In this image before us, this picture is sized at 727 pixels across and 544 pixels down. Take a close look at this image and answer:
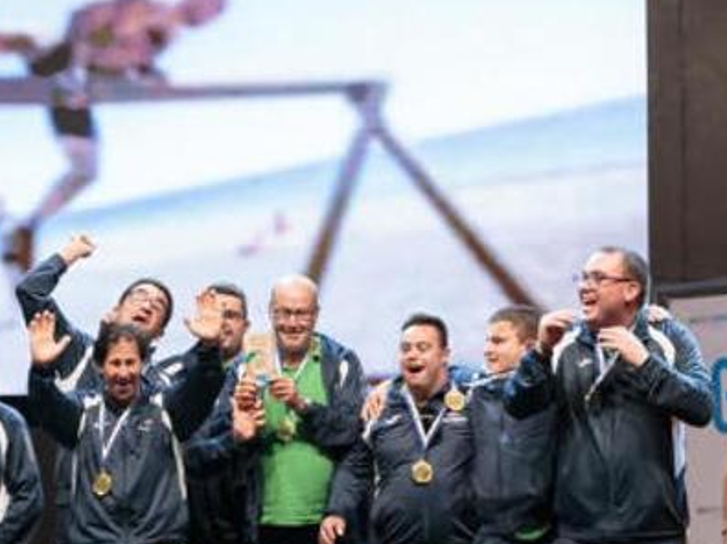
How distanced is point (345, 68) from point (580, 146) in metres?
1.27

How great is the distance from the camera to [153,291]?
784 centimetres

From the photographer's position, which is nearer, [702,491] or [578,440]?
[578,440]

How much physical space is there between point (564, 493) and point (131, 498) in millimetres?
1323

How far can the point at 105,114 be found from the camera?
1167 cm

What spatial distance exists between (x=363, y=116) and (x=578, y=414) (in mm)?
5116

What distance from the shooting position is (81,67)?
1165cm

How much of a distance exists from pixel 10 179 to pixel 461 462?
474cm

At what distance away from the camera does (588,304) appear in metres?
6.84

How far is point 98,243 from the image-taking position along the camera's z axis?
11.6 metres

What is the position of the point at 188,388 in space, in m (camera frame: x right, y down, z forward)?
(-0.54, 0.36, 6.97)

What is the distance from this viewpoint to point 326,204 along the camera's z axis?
11.7m

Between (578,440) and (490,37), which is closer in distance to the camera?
(578,440)

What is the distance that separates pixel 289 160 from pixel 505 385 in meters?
4.43

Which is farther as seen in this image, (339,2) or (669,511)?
(339,2)

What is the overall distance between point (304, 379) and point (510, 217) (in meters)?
4.15

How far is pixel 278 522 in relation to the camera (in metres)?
7.48

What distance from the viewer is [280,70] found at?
11733mm

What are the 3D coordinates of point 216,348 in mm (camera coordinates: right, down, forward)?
(-447, 232, 6885)

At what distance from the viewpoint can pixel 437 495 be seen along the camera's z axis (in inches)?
291

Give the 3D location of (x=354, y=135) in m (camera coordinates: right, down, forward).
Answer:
(-0.05, -0.70, 11.71)
